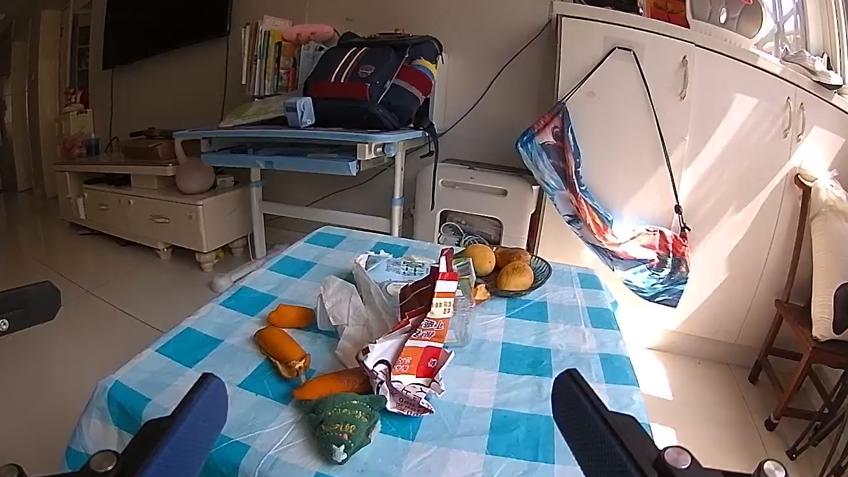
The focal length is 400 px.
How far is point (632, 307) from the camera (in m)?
1.073
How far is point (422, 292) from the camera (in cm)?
35.3
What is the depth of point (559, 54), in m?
0.909
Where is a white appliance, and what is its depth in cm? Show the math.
Pixel: (488, 201)
Endpoints: (415, 199), (536, 206)
Span in pixels = √((536 - 415)² + (206 - 199)²) = 121 px
Real span ≈ 36.1 cm
Distance from the camera = focal length · real span / span in pixels = 400 · 36.1 / 121 = 119.3 cm
